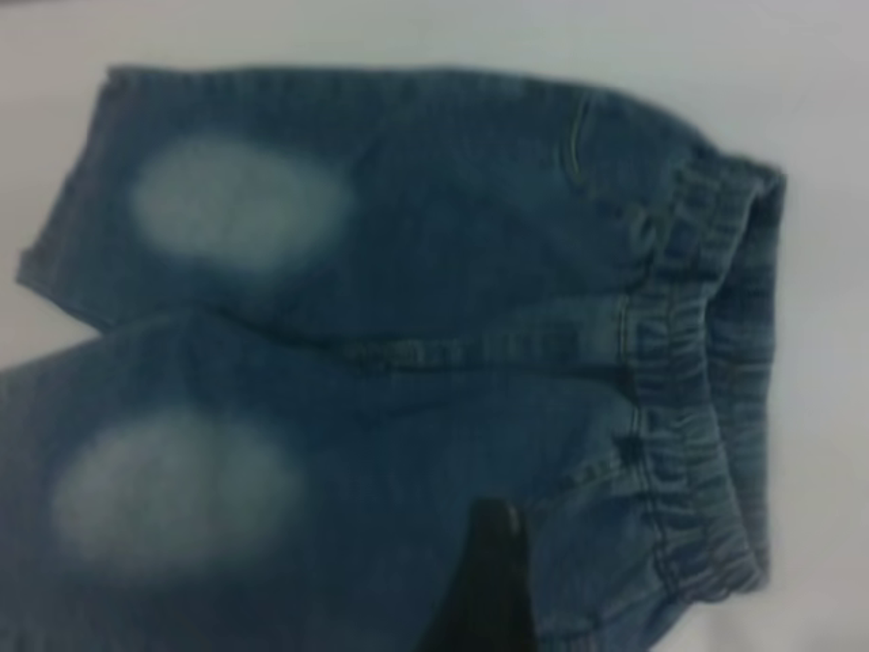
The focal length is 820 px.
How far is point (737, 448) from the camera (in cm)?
42.3
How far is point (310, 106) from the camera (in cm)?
60.6
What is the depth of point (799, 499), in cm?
41.3
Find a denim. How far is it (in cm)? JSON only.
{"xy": [394, 302], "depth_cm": 51.6}
